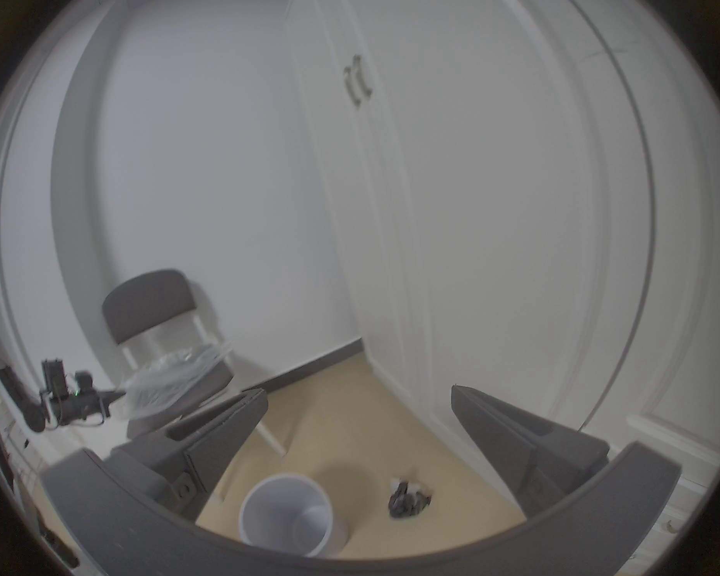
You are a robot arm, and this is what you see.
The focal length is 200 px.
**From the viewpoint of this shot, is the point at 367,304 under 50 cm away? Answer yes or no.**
no

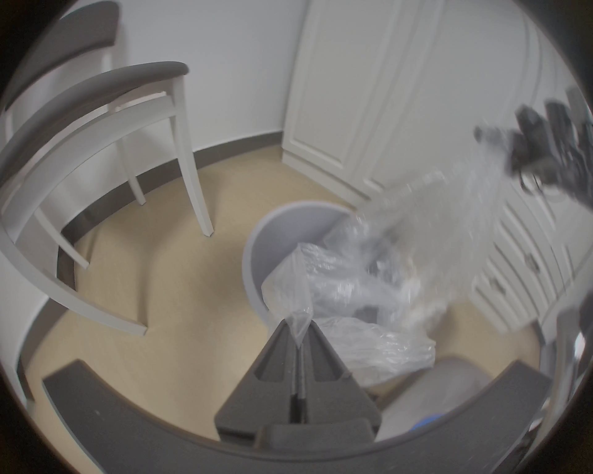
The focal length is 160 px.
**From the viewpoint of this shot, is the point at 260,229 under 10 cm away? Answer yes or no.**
no

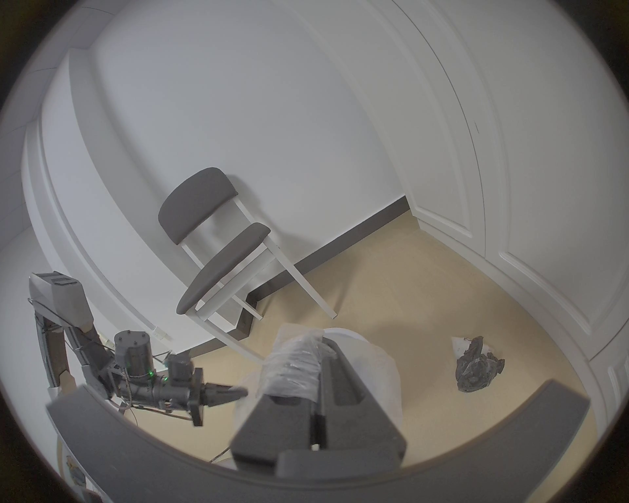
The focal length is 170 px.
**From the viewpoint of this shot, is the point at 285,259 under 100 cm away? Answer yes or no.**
yes

